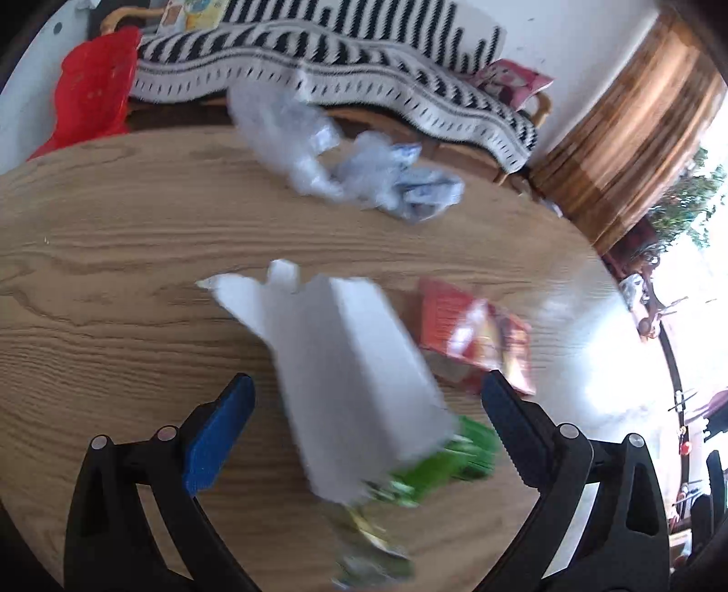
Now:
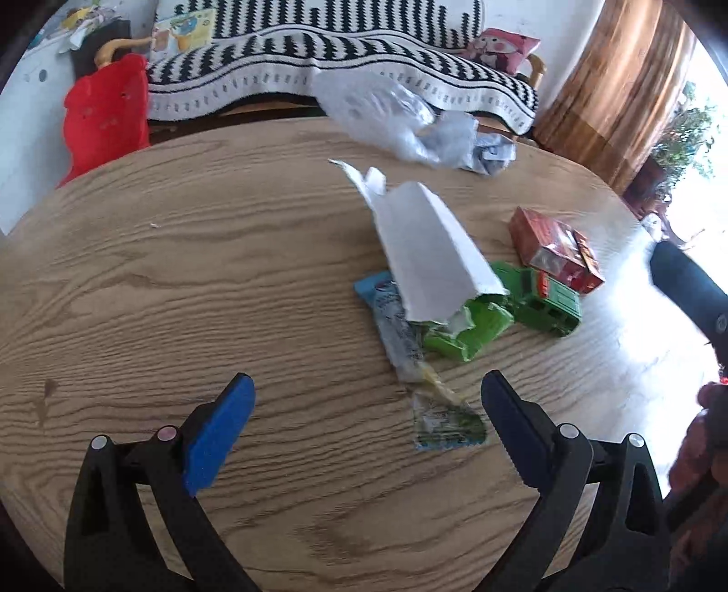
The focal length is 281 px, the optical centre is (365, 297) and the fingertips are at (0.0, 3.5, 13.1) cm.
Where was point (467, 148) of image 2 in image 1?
[383, 184]
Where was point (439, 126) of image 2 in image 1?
[350, 153]
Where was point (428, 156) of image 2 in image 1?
[328, 190]
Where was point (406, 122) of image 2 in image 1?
[303, 145]
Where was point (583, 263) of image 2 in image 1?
[501, 369]
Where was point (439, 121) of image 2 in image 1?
[349, 147]
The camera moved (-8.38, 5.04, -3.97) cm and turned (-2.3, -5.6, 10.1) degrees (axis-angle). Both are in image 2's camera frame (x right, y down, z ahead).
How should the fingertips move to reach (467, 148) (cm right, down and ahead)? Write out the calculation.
Same point in image 1: (383, 184)
Lens distortion: too large to triangulate
Estimated depth ≈ 23.2 cm
Right of the camera ≈ 10.0 cm
Down from the camera ≈ -14.5 cm
Offset = (right, down, depth) - fingertips = (10.0, -14.5, 23.2) - (0.0, 3.5, 13.1) = (10.0, -18.0, 10.1) cm
If I closed now, would that point be between the fingertips? no
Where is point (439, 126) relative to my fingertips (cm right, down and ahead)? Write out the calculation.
Same point in image 1: (350, 153)
Lens distortion: too large to triangulate
Estimated depth ≈ 22.7 cm
Right of the camera ≈ 7.1 cm
Down from the camera ≈ -16.4 cm
Offset = (right, down, depth) - fingertips = (7.1, -16.4, 22.7) - (0.0, 3.5, 13.1) = (7.1, -19.9, 9.6) cm
If I closed now, would that point be between the fingertips? no
